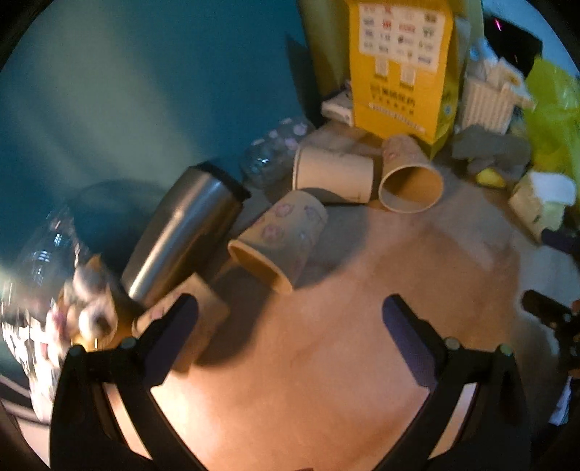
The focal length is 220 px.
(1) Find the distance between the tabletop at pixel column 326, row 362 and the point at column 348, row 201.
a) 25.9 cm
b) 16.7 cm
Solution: b)
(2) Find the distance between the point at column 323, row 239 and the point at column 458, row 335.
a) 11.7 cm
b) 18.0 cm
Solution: b)
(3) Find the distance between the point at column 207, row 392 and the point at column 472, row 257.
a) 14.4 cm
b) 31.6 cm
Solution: b)
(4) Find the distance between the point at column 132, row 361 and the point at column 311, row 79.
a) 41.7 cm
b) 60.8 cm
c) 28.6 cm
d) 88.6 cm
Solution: a)
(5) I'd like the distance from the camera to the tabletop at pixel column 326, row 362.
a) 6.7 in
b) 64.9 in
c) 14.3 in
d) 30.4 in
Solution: a)
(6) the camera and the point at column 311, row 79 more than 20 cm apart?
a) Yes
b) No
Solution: a)
